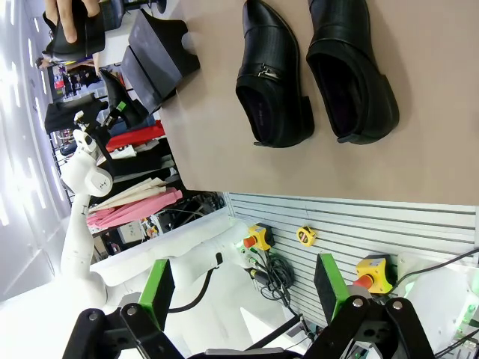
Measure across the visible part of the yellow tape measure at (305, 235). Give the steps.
Physical size: about 6.1 cm
Edges: (298, 229), (314, 242)
Size in pixels = sqrt((314 - 298)^2 + (242 - 229)^2) = 21 px
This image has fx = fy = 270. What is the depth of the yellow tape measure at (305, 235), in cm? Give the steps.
Distance from the camera = focal length * physical size / size in pixels = 270 * 6.1 / 21 = 78.4 cm
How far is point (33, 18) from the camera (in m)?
4.244
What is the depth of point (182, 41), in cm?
67.7
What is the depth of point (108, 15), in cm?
243.6
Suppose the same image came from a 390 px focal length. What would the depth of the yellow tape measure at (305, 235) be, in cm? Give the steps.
Distance from the camera = focal length * physical size / size in pixels = 390 * 6.1 / 21 = 113.3 cm
